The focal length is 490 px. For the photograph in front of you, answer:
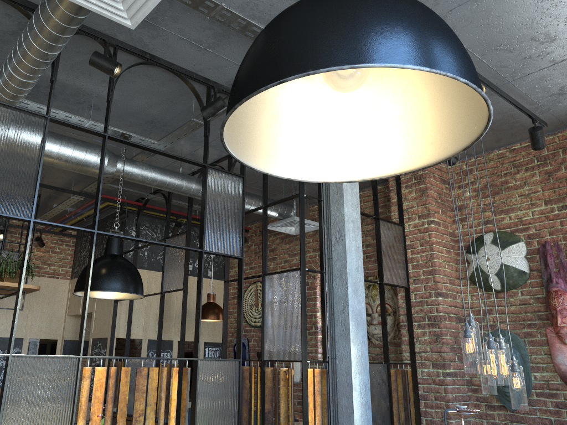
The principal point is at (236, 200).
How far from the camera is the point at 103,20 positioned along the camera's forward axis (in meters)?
2.90

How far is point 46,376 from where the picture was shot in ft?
7.86

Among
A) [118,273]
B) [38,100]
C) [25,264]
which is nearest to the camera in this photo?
[25,264]

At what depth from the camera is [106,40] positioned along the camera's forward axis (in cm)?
279

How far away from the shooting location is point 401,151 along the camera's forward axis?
3.90ft

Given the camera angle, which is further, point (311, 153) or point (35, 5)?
point (35, 5)

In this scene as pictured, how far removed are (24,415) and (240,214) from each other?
5.83 feet

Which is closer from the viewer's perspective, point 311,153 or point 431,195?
point 311,153

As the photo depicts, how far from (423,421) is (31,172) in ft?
12.1

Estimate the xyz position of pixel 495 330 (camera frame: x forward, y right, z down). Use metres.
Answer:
(4.07, 2.16, 1.09)

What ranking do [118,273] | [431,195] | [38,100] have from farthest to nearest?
[431,195] > [38,100] > [118,273]

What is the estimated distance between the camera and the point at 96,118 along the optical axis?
13.4ft

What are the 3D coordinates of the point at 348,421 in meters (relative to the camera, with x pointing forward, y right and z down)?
(3.36, 0.77, 1.53)

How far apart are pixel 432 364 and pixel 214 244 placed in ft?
7.64

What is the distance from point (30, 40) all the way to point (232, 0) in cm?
109

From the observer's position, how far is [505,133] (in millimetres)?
4195

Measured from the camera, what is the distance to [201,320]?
19.3 ft

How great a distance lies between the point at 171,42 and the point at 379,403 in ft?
10.3

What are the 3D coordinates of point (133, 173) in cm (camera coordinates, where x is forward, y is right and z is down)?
(433, -92, -23)

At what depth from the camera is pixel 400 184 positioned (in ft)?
15.7

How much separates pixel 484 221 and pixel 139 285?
3.11m

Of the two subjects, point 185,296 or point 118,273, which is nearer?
point 118,273

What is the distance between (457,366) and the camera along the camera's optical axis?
415 centimetres
